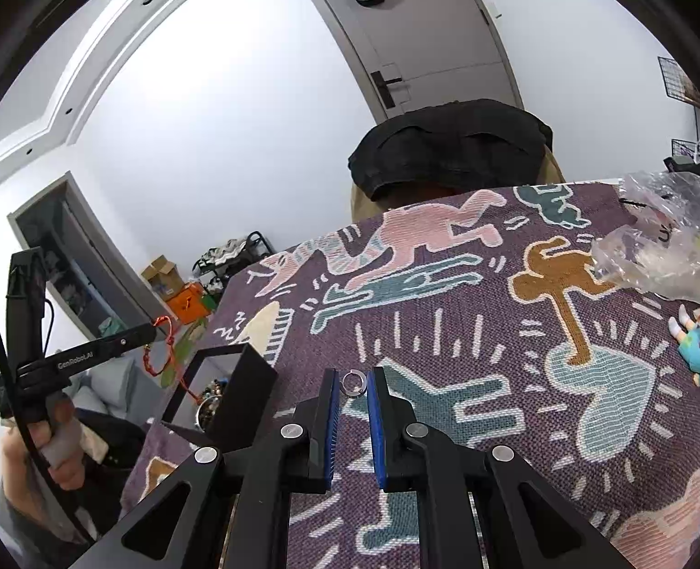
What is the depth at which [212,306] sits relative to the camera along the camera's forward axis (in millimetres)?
2191

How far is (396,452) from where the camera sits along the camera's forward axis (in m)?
0.067

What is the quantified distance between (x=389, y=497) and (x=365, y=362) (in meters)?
0.141

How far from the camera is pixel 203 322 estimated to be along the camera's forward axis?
2308mm

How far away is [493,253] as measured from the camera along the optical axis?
1.072ft

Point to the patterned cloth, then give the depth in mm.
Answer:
[438, 311], 293 mm

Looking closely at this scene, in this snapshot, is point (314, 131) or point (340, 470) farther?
point (314, 131)

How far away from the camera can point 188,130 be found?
146.3cm

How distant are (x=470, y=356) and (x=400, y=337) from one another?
0.080 metres

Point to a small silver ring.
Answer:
[354,384]

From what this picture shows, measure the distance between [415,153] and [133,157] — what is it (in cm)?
222.7

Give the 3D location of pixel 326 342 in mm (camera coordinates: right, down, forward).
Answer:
(-28, 69, 330)

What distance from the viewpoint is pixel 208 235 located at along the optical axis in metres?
1.981

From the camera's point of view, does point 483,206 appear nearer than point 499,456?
No

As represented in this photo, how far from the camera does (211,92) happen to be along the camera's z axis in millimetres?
1312

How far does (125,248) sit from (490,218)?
2.859m

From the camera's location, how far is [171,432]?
0.303m

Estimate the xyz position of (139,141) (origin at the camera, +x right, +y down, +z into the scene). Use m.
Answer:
(-1.590, -1.131, 1.482)

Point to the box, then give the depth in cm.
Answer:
(237, 393), 25.4 cm

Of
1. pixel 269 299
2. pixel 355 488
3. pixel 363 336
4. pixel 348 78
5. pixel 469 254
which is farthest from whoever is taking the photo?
pixel 348 78
